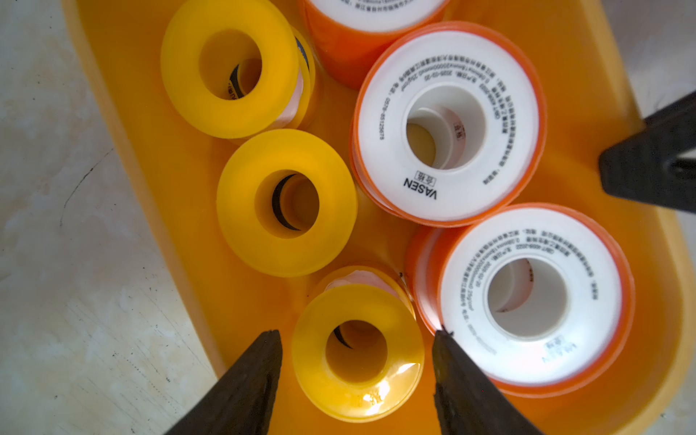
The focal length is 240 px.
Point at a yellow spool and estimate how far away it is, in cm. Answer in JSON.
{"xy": [309, 357], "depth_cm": 10.1}
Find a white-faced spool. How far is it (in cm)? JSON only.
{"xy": [463, 286], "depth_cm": 9.6}
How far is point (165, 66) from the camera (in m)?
0.097
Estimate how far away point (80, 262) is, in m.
0.151
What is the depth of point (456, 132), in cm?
10.7
